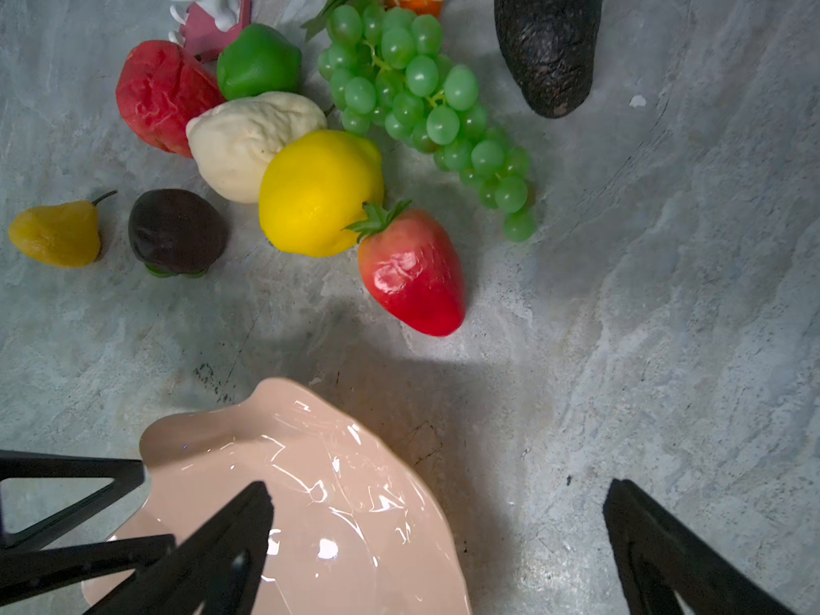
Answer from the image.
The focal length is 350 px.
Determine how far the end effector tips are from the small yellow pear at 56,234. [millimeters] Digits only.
408

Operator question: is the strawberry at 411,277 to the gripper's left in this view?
Yep.

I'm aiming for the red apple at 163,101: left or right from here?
left

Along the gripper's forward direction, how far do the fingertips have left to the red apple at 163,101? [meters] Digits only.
0.227

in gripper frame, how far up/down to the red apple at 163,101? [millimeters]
up by 97

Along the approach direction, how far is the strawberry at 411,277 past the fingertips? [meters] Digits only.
0.116

